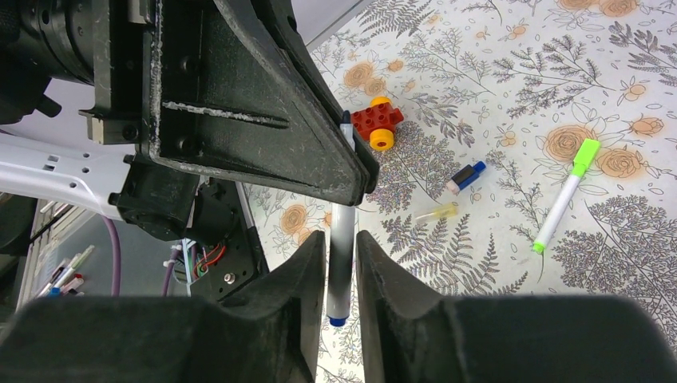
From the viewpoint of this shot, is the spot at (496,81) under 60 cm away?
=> yes
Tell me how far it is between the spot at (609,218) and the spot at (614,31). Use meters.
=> 0.194
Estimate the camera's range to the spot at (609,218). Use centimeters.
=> 27.3
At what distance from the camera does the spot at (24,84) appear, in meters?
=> 0.190
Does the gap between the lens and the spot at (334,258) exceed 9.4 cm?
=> yes
